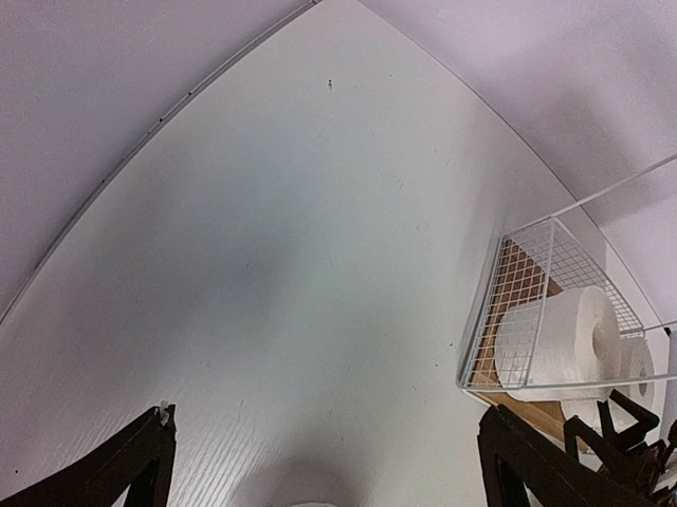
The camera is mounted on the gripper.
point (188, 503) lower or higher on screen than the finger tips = lower
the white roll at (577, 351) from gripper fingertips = 26.8 cm
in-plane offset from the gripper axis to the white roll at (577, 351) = right by 21.4 cm and down by 10.0 cm
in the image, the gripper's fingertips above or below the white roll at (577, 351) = below
